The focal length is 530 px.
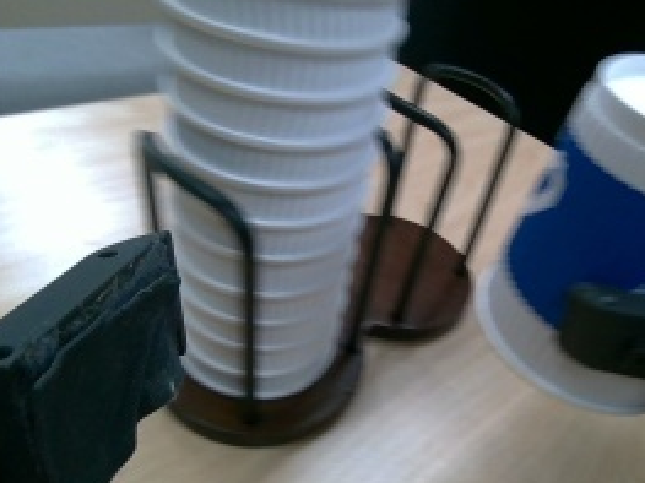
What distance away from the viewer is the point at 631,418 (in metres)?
0.277

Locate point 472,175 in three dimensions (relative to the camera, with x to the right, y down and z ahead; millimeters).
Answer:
(136, -60, 471)

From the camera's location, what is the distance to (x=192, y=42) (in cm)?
16.2

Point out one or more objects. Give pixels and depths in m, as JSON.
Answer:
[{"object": "held cup", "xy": [641, 221], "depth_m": 0.133}]

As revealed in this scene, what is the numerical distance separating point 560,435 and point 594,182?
17.7cm

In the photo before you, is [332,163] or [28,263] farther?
[28,263]

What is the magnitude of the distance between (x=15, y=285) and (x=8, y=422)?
0.277 meters

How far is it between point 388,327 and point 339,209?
121mm

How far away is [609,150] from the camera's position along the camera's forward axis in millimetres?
136

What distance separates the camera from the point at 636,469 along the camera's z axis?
252 mm

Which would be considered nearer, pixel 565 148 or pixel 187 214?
pixel 565 148

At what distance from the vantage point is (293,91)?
0.159m

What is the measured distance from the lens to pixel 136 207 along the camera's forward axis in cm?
36.9

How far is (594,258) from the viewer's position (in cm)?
14.4

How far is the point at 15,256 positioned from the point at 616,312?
0.311 meters

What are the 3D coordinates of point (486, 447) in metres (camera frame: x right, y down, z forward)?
(0.081, 0.102, 0.254)

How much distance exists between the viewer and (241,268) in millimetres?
182

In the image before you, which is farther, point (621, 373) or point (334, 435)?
point (334, 435)
